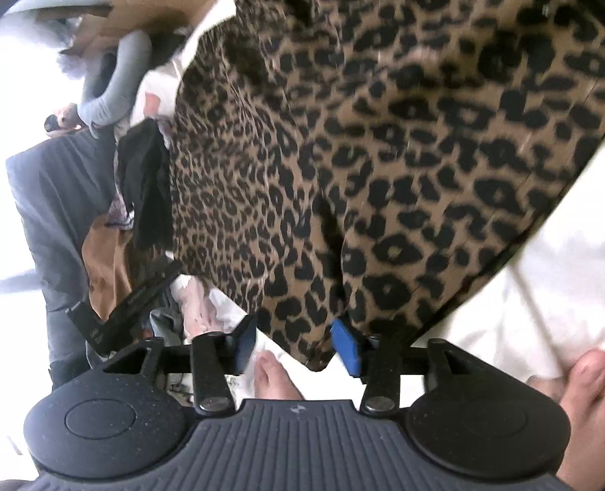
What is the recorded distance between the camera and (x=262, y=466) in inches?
1.60

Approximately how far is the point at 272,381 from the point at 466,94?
326mm

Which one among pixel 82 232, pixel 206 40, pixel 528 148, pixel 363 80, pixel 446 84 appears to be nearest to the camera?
pixel 528 148

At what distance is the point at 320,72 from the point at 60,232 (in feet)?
2.59

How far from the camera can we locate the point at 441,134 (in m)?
0.14

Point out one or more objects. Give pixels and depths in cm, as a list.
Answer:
- leopard-print garment (378,169): 17.1 cm
- grey sleeve (116,79): 45.0 cm

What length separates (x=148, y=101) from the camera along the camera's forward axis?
46.9 cm

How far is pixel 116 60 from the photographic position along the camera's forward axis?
0.48 m

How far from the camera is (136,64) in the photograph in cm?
44.4

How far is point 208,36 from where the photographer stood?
27.4 cm

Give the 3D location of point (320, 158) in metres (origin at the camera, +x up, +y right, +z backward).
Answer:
(0.073, 0.014, -0.198)

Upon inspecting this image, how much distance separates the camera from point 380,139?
16.7cm

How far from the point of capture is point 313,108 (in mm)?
195

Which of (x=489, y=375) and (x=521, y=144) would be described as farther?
(x=521, y=144)

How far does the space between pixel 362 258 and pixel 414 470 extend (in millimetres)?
150

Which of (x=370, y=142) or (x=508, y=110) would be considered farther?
(x=370, y=142)

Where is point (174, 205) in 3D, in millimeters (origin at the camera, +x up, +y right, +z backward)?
(84, -204, -417)

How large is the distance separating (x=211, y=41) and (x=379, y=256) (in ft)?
1.12
